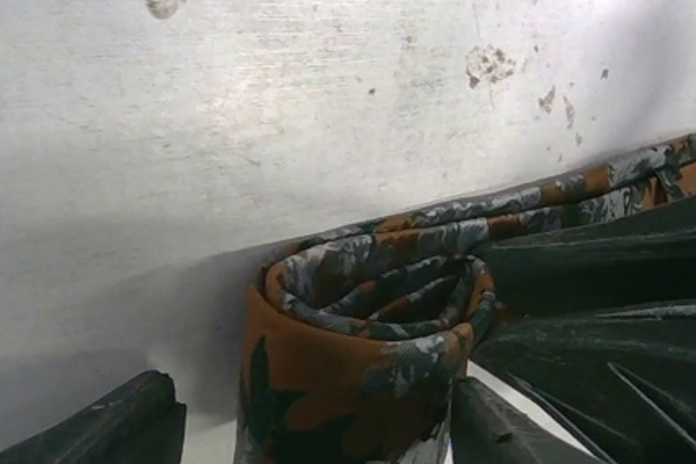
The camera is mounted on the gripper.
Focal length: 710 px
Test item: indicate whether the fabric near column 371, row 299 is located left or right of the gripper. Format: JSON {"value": "right"}
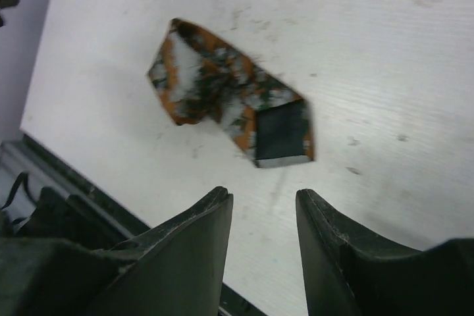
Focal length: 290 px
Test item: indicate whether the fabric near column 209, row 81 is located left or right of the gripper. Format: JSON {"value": "left"}
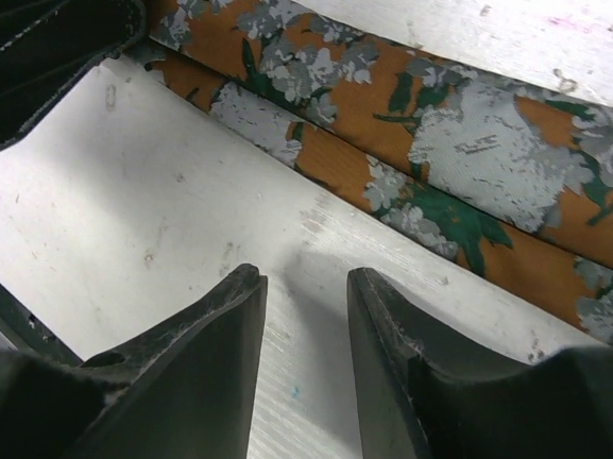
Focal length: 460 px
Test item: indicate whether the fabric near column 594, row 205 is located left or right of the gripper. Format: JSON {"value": "right"}
